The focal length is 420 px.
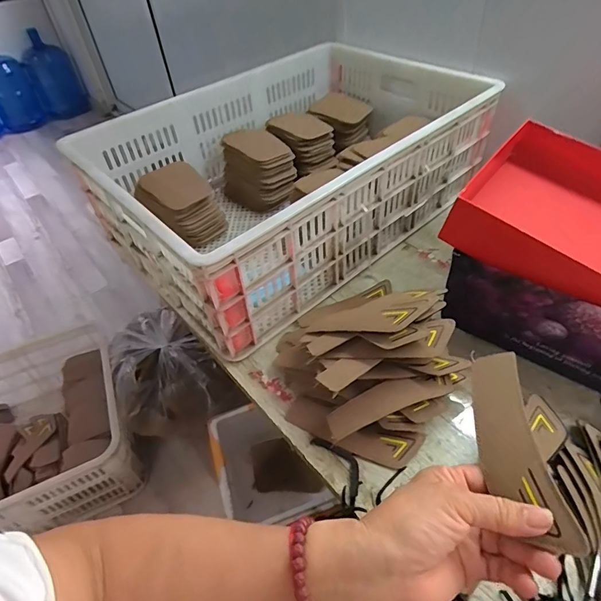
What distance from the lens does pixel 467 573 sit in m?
0.279

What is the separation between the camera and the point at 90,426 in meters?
1.031

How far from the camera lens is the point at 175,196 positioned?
2.767 feet

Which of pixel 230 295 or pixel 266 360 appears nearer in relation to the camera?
pixel 230 295

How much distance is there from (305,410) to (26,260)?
76.11 inches

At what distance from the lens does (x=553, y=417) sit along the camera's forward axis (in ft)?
1.488

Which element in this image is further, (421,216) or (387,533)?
(421,216)

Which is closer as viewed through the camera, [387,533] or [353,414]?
[387,533]

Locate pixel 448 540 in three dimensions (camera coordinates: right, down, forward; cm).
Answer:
(8.9, 14.3, 24.9)

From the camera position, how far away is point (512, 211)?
0.695 metres

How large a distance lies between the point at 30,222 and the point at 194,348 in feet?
6.495

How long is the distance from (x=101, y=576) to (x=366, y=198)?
1.665 ft

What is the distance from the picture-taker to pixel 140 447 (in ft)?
3.299

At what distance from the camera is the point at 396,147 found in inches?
22.30

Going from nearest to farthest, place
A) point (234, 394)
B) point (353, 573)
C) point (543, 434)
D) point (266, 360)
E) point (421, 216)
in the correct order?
point (353, 573) < point (543, 434) < point (266, 360) < point (421, 216) < point (234, 394)

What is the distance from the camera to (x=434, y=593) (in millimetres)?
255

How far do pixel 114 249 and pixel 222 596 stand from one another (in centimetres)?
183.2

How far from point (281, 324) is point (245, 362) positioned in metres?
0.077

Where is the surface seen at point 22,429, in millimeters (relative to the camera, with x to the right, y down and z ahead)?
(-713, 330, 1067)

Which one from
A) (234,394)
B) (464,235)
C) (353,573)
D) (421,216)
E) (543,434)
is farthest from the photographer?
(234,394)

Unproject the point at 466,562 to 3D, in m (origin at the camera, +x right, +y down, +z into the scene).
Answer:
(0.111, 0.176, 0.279)

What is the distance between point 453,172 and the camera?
72.1 centimetres

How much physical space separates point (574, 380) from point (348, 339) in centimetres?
28.6
